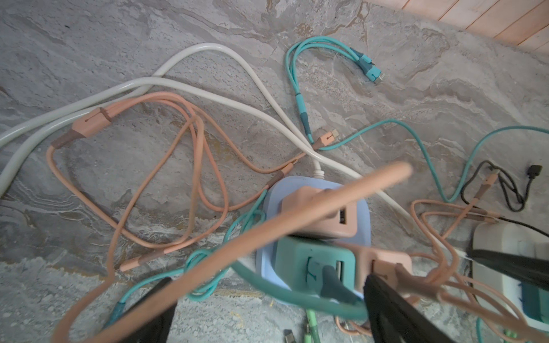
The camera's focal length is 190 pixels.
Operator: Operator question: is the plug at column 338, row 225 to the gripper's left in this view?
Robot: no
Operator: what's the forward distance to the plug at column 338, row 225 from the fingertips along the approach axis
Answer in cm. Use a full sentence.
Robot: The axial distance from the jaws to the plug at column 338, row 225 is 2.9 cm.
